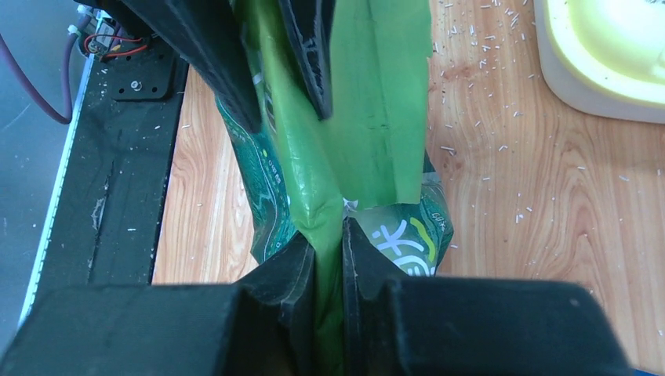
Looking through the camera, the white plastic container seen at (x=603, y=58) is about 213 millimeters away.
